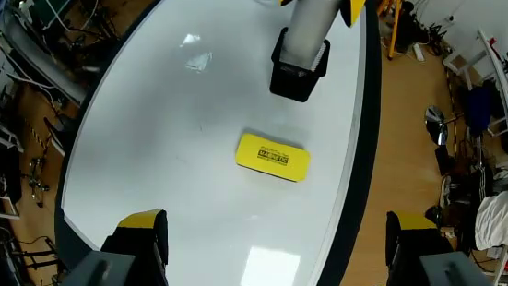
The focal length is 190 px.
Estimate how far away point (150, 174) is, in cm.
28.1
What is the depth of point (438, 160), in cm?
122.2
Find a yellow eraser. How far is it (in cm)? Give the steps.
Location: (258, 153)
Opposite edges: (238, 147), (307, 168)
Apparent size = √((307 - 238)² + (168 - 147)²) = 72 px
Real size ≈ 10.9 cm
Distance from the camera = focal length · real size / apparent size = 190 · 10.9 / 72 = 28.8 cm
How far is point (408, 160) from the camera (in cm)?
120.9
